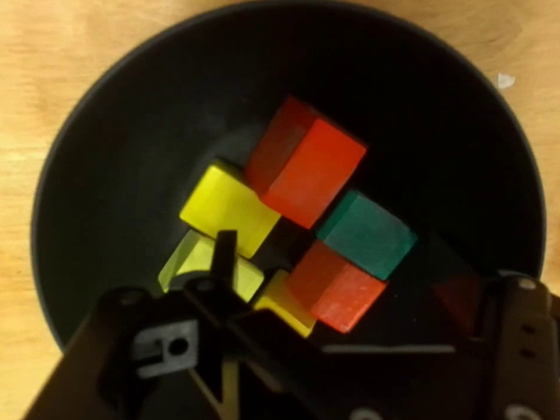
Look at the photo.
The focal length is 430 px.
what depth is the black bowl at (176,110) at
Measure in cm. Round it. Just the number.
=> 17
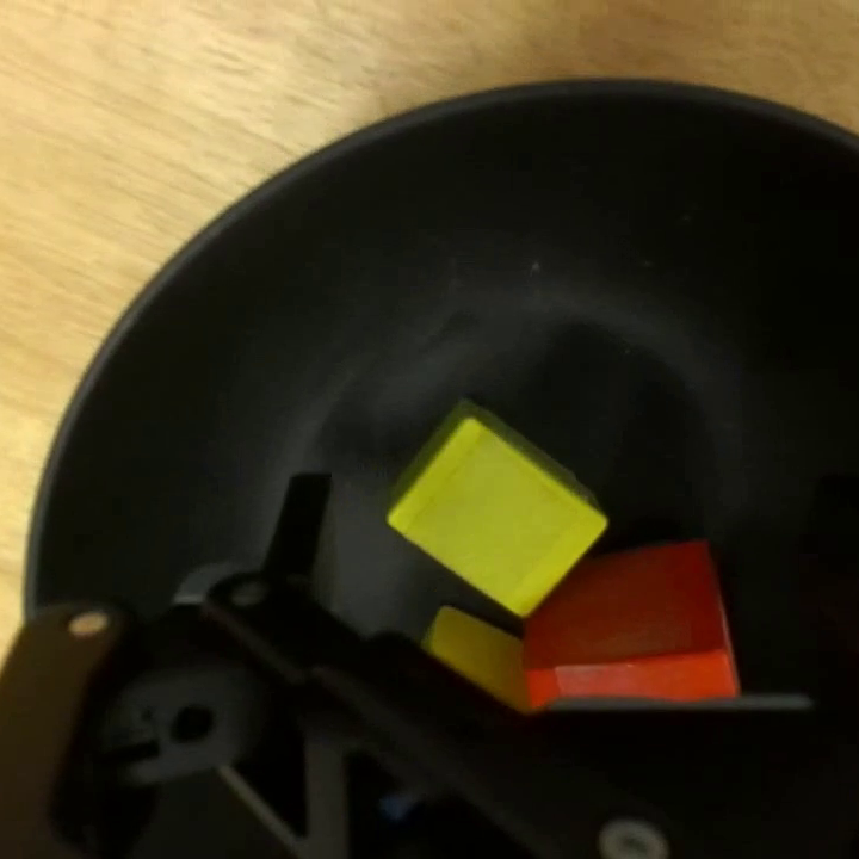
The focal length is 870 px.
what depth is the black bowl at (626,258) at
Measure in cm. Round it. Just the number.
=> 17
